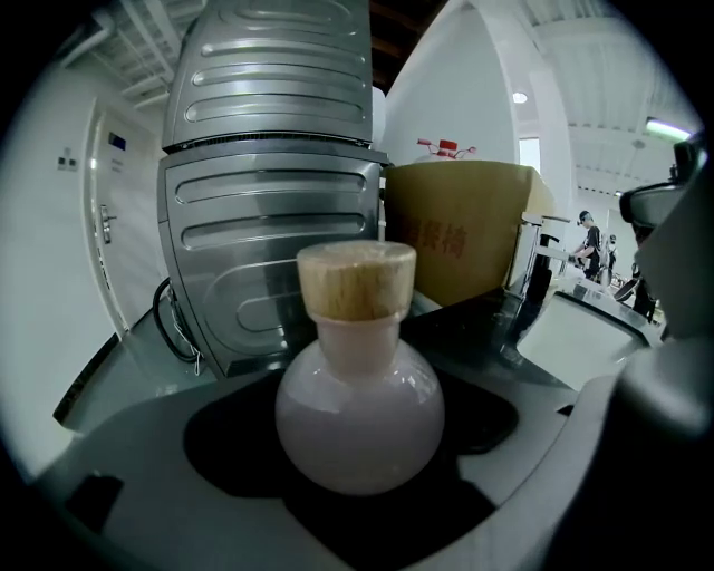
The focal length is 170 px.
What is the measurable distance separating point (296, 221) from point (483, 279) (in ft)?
1.570

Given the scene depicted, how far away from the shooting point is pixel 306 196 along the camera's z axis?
0.323 metres

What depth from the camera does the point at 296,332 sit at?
429 millimetres

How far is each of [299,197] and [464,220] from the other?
1.374ft

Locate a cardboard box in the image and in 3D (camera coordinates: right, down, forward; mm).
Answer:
(462,229), at (290, -161, 408)

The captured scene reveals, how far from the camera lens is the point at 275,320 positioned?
1.280 feet

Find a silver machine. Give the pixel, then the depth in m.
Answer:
(268,222), 0.310 m

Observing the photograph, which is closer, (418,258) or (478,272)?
(478,272)

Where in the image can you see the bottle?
(360, 413)

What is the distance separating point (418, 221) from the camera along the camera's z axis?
1.773ft

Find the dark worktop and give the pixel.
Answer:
(474,325)

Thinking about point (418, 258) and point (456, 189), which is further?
point (418, 258)

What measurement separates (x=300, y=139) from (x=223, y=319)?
1.415ft

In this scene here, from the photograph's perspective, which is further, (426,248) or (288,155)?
(426,248)

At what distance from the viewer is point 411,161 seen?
1173mm

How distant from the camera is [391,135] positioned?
1285mm

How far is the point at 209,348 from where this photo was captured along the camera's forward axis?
33.4 cm

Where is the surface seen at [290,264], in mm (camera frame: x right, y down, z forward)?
(-150, -51, 362)

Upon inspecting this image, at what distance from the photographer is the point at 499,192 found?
298 millimetres

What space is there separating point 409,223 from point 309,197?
392 millimetres

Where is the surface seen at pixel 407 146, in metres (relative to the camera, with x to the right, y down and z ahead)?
(0.428, -1.199, 1.154)
